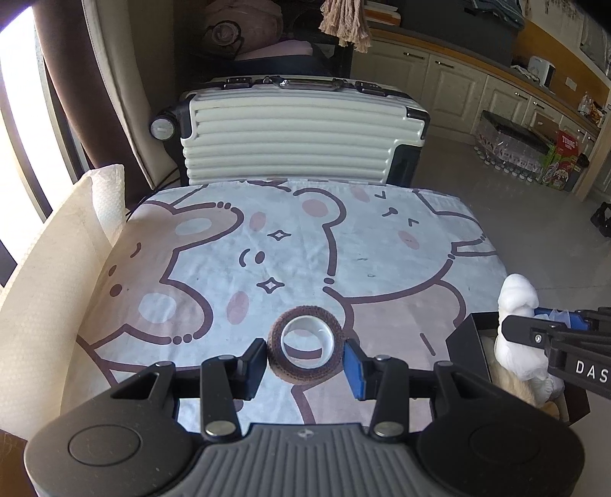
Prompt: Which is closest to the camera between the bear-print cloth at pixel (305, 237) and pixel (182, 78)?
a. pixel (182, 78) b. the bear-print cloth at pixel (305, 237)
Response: b.

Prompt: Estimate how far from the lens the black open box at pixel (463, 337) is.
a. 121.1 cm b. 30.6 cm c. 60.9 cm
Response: b.

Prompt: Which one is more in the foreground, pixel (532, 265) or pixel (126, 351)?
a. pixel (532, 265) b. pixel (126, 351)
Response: b.

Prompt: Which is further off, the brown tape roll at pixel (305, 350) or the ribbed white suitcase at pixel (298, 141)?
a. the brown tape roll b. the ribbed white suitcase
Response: b.

